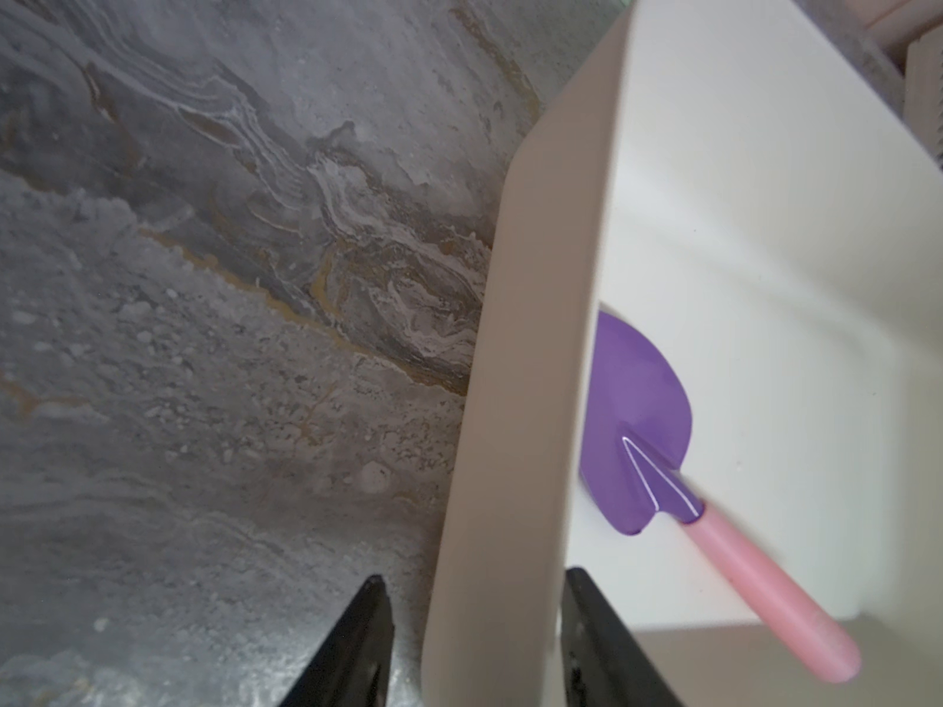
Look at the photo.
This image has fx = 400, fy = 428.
The width of the pink handle at (x=806, y=629) is 21 mm.
At its longest, the pink handle at (x=806, y=629) measures roughly 90 mm.
The depth of the pink handle at (x=806, y=629) is 167 mm.
